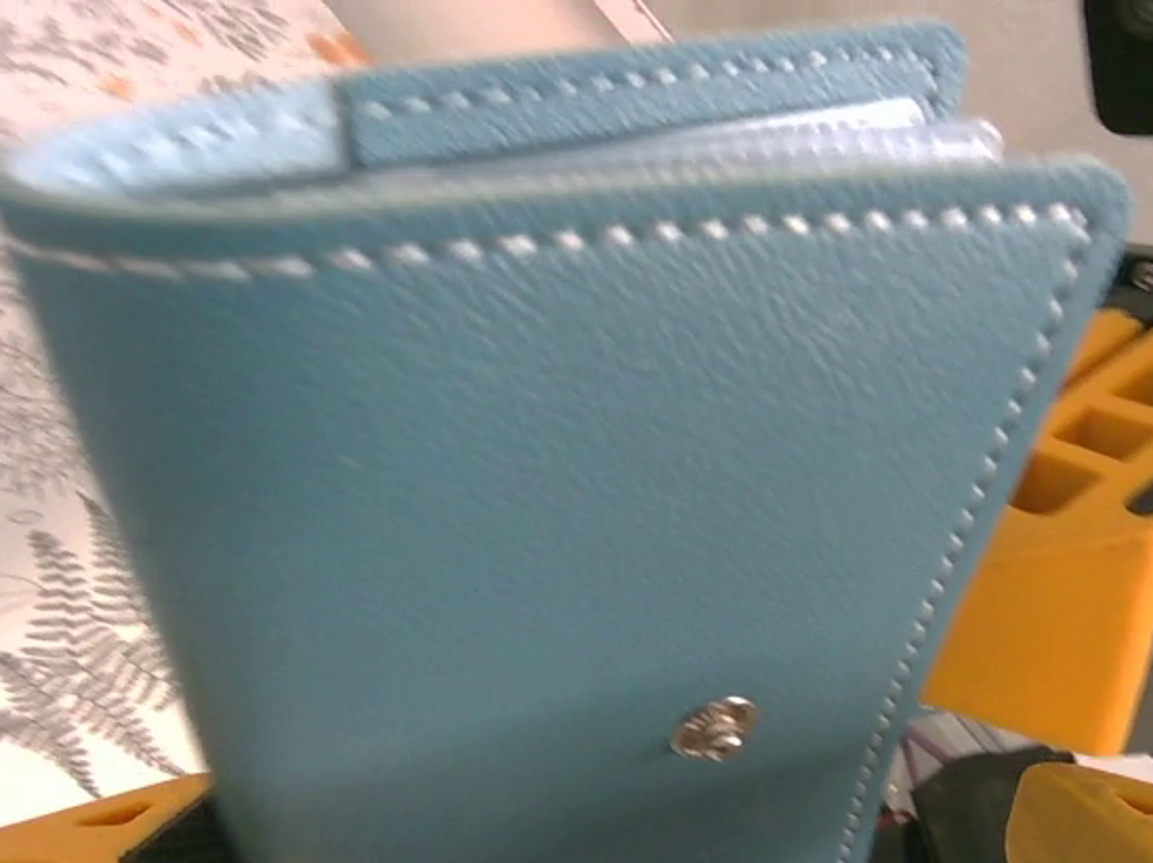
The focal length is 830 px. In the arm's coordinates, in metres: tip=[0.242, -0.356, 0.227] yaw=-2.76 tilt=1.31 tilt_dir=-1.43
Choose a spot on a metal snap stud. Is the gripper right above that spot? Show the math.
Metal snap stud: at (713, 733)
Going straight down, the gripper lands at: (629, 812)
Gap right in the picture ≈ -0.009 m, after correcting for the viewing angle (in raw pixels, the point is right of the landing spot)
Gap up in the picture ≈ -0.003 m
Picture right, in the arm's axes = (cos(yaw), sin(yaw)) = (cos(-2.76), sin(-2.76)) = (-0.928, -0.372)
Picture up, in the arm's axes = (-sin(yaw), cos(yaw)) = (0.372, -0.928)
Move = gap right × picture right + gap up × picture up = -0.009 × (-0.928, -0.372) + (-0.003) × (0.372, -0.928) = (0.007, 0.006) m
Goal = tip + move = (0.242, -0.356) + (0.007, 0.006) = (0.249, -0.350) m
Length of the move = √(0.007² + 0.006²) = 0.009 m
Lined up (within 0.02 m)? 0.009 < 0.02, so yes
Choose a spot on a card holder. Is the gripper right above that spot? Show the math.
Card holder: at (559, 502)
Going straight down, the gripper lands at: (629, 812)
Gap right in the picture ≈ -0.037 m
Gap up in the picture ≈ -0.001 m
Picture right, in the arm's axes = (cos(yaw), sin(yaw)) = (cos(-2.76), sin(-2.76)) = (-0.928, -0.372)
Picture up, in the arm's axes = (-sin(yaw), cos(yaw)) = (0.372, -0.928)
Move = gap right × picture right + gap up × picture up = -0.037 × (-0.928, -0.372) + (-0.001) × (0.372, -0.928) = (0.034, 0.015) m
Goal = tip + move = (0.242, -0.356) + (0.034, 0.015) = (0.276, -0.341) m
Length of the move = √(0.034² + 0.015²) = 0.037 m
Lined up (within 0.02 m)? 0.037 ≥ 0.02, so no
